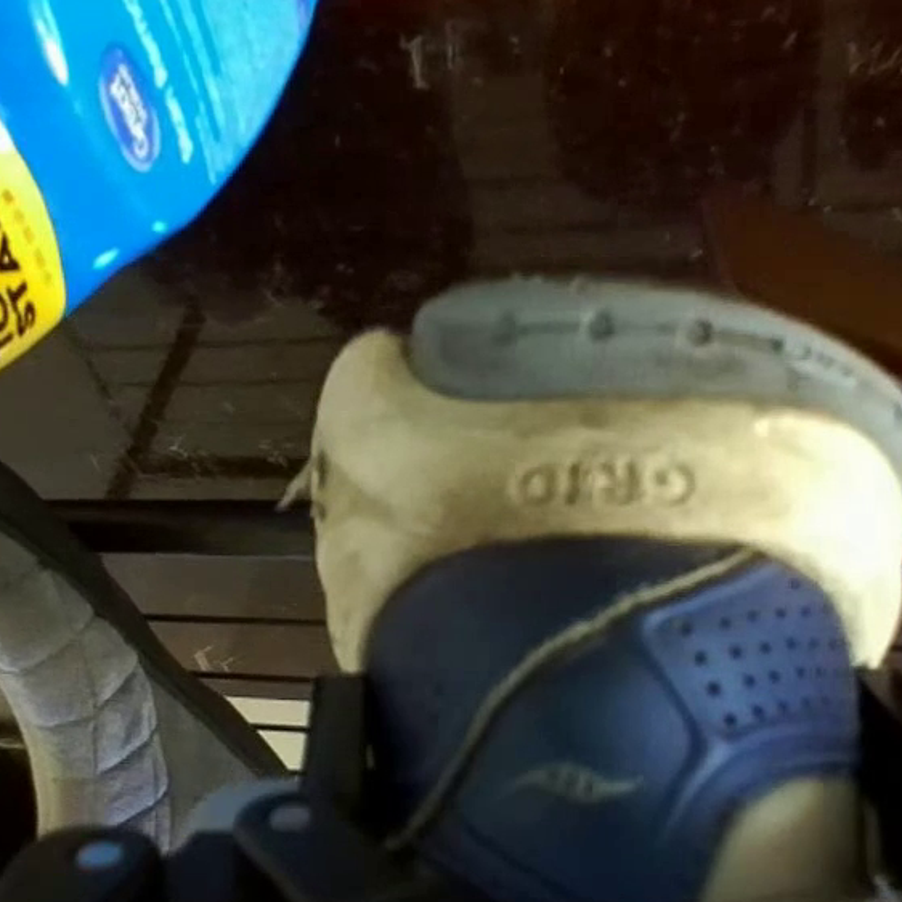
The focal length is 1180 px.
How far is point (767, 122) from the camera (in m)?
0.333
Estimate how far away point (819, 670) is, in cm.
13.5
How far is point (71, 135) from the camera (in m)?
0.217
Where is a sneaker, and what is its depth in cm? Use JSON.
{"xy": [618, 471], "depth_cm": 13.7}
